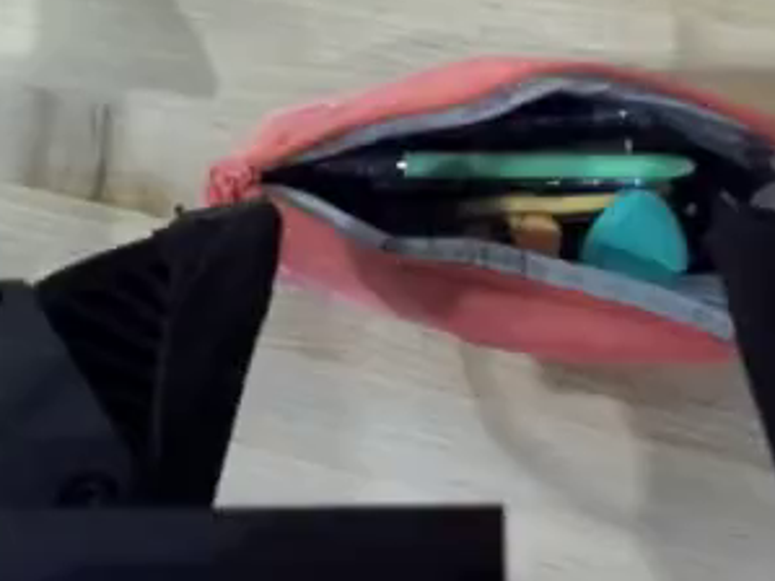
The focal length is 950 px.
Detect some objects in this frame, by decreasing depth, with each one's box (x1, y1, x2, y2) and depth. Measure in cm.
teal plastic object: [581, 189, 689, 283], 37.6 cm
green pen: [311, 150, 695, 192], 37.1 cm

